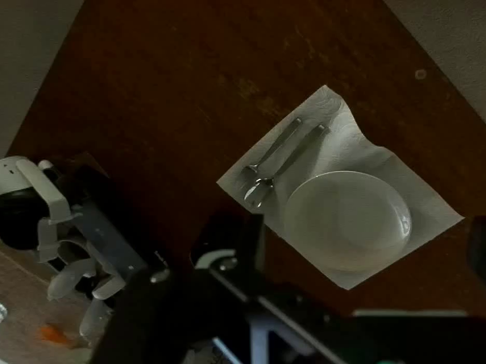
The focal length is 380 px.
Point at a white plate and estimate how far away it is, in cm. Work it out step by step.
Pixel: (346, 214)
Edge pixels: (283, 221), (411, 221)
Size in pixels = 411 - 283 = 128 px
Physical size ≈ 21.6 cm
Depth = focal length * physical size / size in pixels = 380 * 21.6 / 128 = 64.1 cm
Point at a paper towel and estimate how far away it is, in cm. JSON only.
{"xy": [342, 151], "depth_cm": 58.9}
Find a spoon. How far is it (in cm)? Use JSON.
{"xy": [259, 190], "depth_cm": 66.6}
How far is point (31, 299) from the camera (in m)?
1.04
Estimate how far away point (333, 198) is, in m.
0.65
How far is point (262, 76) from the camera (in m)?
0.57
